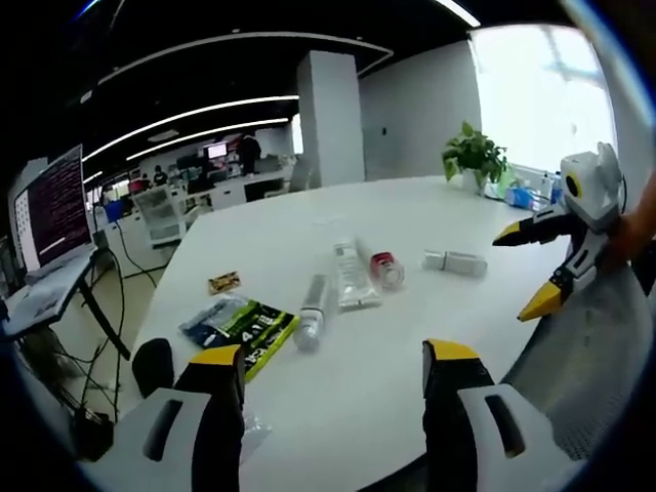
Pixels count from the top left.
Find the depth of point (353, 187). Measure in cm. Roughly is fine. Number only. 118
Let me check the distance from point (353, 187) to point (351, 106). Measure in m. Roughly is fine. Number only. 2.31
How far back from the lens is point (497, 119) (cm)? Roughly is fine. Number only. 155
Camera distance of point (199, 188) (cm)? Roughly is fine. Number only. 216
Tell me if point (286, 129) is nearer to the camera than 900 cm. yes
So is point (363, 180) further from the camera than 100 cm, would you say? yes
